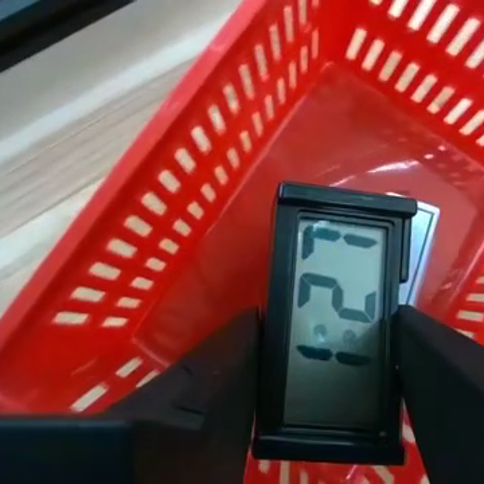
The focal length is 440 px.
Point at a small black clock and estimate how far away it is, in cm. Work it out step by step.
Location: (336, 323)
Endpoints: (265, 320), (390, 328)
Apparent size = √((390 - 265)² + (328 - 320)²) = 125 px
Physical size ≈ 3.0 cm
Distance from the camera = focal length × physical size / apparent size = 440 × 3.0 / 125 = 10.6 cm
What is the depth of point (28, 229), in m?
0.149
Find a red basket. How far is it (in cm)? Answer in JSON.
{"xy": [125, 269], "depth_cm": 12.0}
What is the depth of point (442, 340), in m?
0.084
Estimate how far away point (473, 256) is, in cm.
15.6
